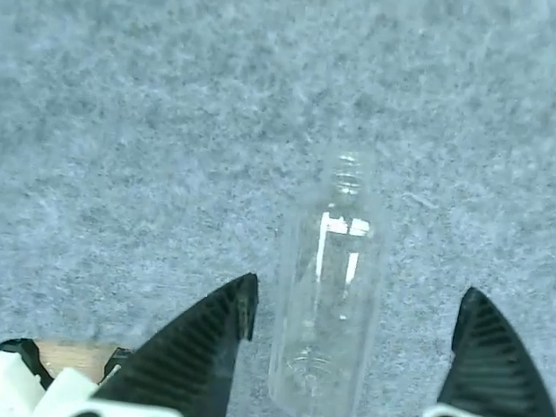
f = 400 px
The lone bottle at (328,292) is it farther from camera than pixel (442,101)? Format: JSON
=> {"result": true}
